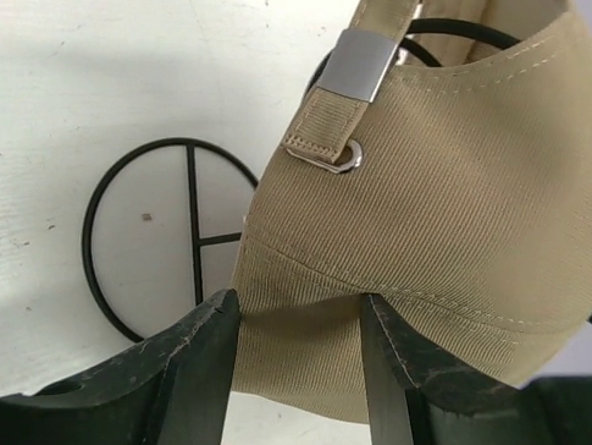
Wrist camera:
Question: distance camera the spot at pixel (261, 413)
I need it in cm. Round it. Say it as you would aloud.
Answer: Thirty-five centimetres

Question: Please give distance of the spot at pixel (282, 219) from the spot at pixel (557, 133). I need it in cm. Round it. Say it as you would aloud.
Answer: Eight centimetres

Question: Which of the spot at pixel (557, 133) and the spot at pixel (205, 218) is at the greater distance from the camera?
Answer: The spot at pixel (205, 218)

